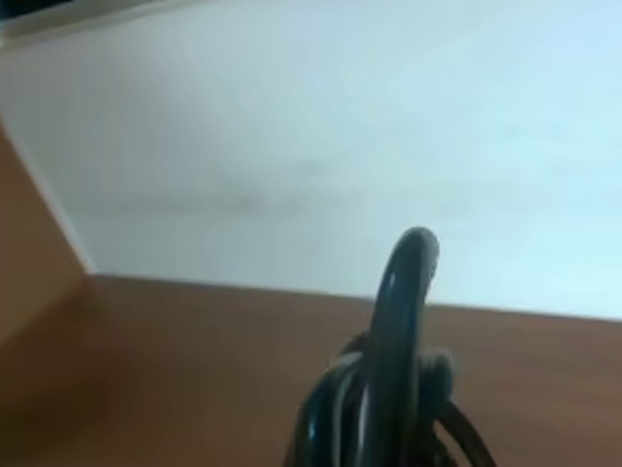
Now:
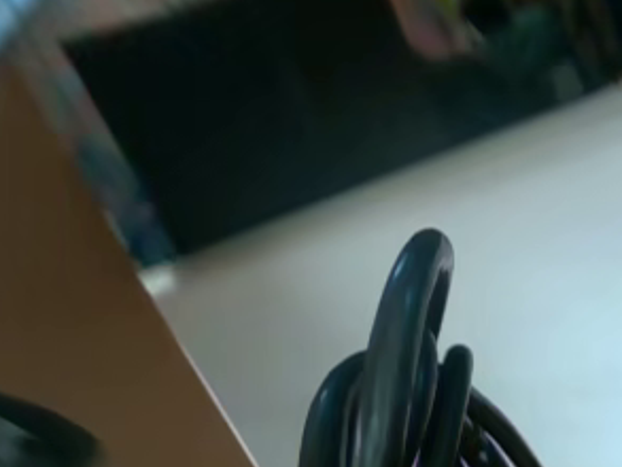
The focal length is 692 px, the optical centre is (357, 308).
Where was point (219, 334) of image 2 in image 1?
[53, 113]
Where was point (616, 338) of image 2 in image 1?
[474, 158]
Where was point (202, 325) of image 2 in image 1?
[33, 101]
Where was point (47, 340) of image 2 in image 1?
out of view
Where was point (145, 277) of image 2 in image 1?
out of view
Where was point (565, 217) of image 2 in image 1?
[445, 17]
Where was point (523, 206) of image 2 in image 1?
out of view
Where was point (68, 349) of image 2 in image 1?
out of view
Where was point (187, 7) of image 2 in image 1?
out of view
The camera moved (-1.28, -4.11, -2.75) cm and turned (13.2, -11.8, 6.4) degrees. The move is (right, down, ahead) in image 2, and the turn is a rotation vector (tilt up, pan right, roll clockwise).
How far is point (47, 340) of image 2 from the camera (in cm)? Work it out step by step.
In image 1: out of view, so can't triangulate
Depth ≈ 97.9 cm
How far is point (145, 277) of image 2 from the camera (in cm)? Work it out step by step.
In image 1: out of view, so can't triangulate
Depth ≈ 115.0 cm
